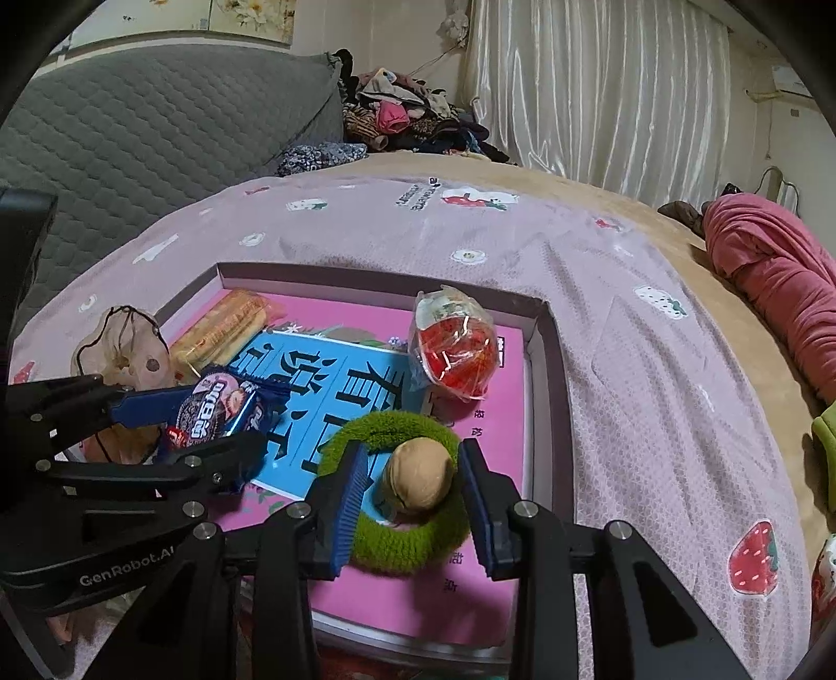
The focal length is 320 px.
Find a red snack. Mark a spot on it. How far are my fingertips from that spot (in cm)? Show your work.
Where the fingertips would meet: pixel (418, 454), depth: about 12.9 cm
Red snack: pixel (455, 348), depth: about 15.7 cm
Ahead = object depth - fingertip depth = 15.7 - 12.9 = 2.8 cm
Right of the fingertips: about 1.9 cm
Down from the fingertips: about -4.5 cm
Distance = sqrt(ahead^2 + right^2 + down^2) = sqrt(2.8^2 + 1.9^2 + (-4.5)^2) = 5.6 cm
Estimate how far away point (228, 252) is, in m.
0.334
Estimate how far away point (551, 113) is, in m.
1.531
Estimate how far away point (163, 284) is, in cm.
28.9
